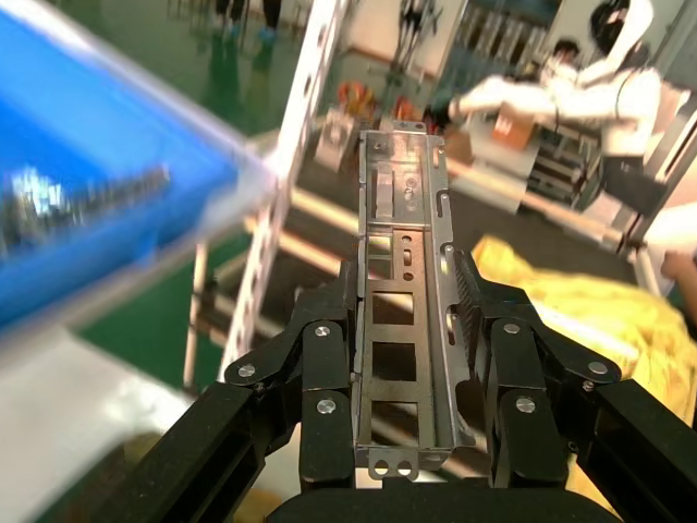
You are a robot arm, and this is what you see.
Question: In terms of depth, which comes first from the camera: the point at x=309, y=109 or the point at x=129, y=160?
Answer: The point at x=129, y=160.

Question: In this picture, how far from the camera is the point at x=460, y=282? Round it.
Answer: ~15 cm.

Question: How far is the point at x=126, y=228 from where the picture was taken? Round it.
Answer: ~28 cm.

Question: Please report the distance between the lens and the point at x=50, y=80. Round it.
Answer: ~39 cm.

